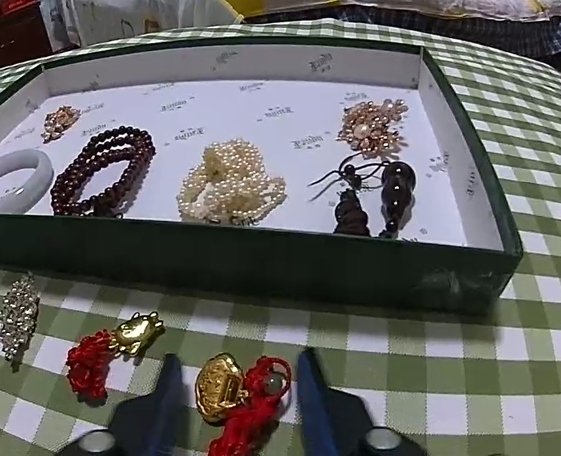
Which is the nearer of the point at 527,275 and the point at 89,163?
the point at 527,275

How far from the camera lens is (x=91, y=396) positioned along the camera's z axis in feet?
0.380

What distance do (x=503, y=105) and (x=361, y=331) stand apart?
251 mm

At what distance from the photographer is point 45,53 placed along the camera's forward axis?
1.719m

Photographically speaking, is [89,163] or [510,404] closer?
[510,404]

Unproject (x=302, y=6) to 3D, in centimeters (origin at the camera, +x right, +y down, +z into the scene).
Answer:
(4.1, -33.6, 54.1)

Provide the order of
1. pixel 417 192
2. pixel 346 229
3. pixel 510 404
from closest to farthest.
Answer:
pixel 510 404
pixel 346 229
pixel 417 192

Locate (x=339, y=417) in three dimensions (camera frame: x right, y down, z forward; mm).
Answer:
(14, 43, 84)

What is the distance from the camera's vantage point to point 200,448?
0.106 meters

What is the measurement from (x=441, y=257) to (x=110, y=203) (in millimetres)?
147

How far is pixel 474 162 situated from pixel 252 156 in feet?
0.348

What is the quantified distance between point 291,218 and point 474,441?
11.7cm

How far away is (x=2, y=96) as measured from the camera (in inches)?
10.17

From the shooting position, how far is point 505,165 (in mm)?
213

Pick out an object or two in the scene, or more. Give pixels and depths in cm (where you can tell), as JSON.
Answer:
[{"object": "jade bangle", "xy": [7, 181]}, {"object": "green tray", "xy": [184, 260], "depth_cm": 13.7}]

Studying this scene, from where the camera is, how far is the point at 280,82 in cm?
28.8

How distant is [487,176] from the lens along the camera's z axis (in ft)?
0.493

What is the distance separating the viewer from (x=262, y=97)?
0.269 meters
